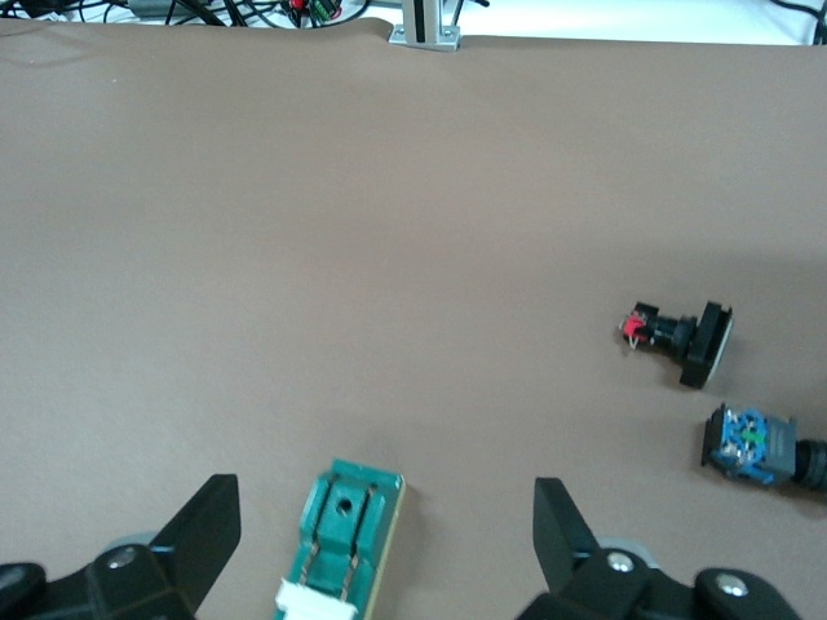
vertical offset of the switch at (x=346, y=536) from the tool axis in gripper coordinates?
Shift 5.9 cm down.
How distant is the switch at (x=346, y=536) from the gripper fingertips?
Looks like 10.9 cm.
